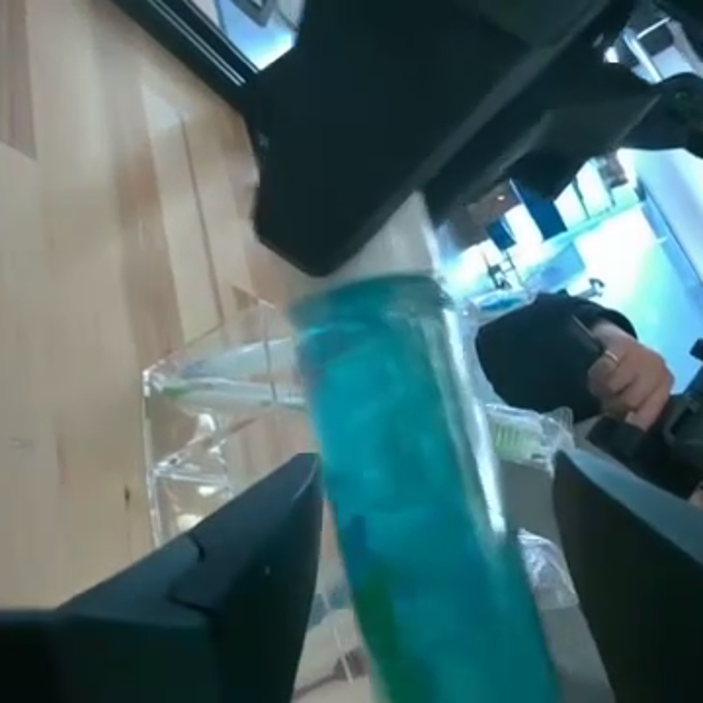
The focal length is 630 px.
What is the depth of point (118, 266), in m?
0.34
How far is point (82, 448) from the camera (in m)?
0.27
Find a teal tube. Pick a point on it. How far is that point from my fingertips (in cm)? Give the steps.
Where the fingertips would meet: at (447, 468), depth ≈ 11.0 cm
Teal tube: at (430, 547), depth ≈ 7.5 cm
Forward = object depth - fingertip depth = 7.5 - 11.0 = -3.5 cm
Right of the fingertips ≈ -0.5 cm
Down from the fingertips ≈ 0.3 cm
Straight-line distance = sqrt(forward^2 + right^2 + down^2) = sqrt((-3.5)^2 + (-0.5)^2 + 0.3^2) = 3.5 cm
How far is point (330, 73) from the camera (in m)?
0.08
